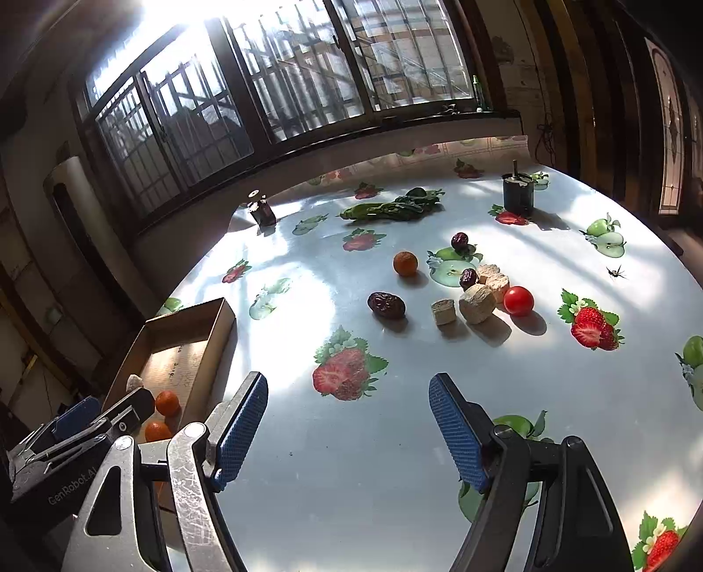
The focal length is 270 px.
The z-distance from the camera to the red tomato located at (519, 300) is 0.223 m.
The range from the camera to the large dark date located at (385, 305) is 0.279 m.
The segment joining the dark cup located at (519, 194) and the red tomato located at (519, 300) has a length of 0.250 m.
From the lens, the spot at pixel (368, 96) is about 1.066 m away.
Looking through the camera, the spot at pixel (362, 308) is about 0.318 m away.
The table located at (374, 484) appears at a camera distance of 0.166 m.
